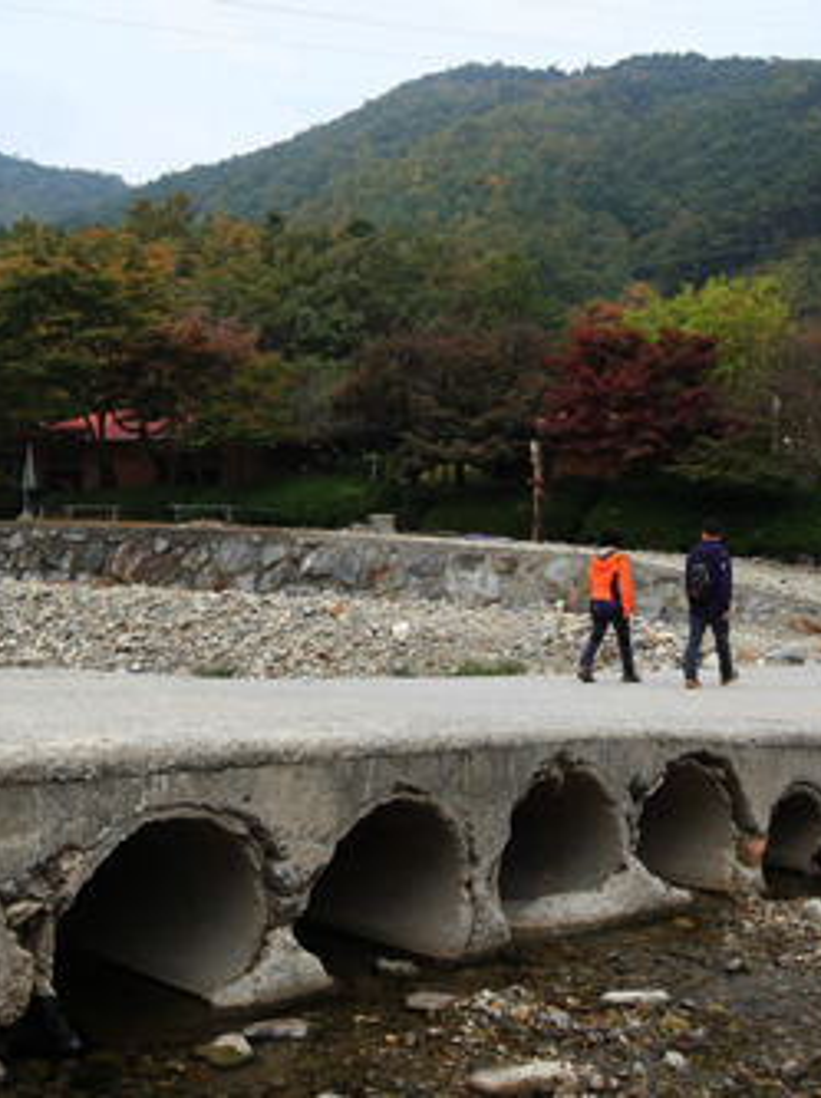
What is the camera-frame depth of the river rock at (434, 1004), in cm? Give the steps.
Opposite edges: (403, 1002), (457, 1002)
Physical size across the line of sight ≈ 26.5 cm
Size in pixels = 457 − 403 = 54 px
Focal length ≈ 1160 px
Depth = focal length × physical size / size in pixels = 1160 × 26.5 / 54 = 569.3 cm
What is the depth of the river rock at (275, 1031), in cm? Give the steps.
Opposite edges: (242, 1031), (309, 1029)
Physical size across the line of sight ≈ 30.4 cm
Size in pixels = √((309 − 242)² + (1031 − 1029)²) = 67 px
Depth = focal length × physical size / size in pixels = 1160 × 30.4 / 67 = 526.3 cm
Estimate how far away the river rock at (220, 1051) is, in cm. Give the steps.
Opposite edges: (194, 1050), (254, 1050)
Physical size across the line of sight ≈ 26.1 cm
Size in pixels = 254 − 194 = 60 px
Depth = focal length × physical size / size in pixels = 1160 × 26.1 / 60 = 504.6 cm
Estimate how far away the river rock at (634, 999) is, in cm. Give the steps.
Opposite edges: (600, 998), (670, 998)
Physical size across the line of sight ≈ 34.8 cm
Size in pixels = 670 − 600 = 70 px
Depth = focal length × physical size / size in pixels = 1160 × 34.8 / 70 = 576.7 cm
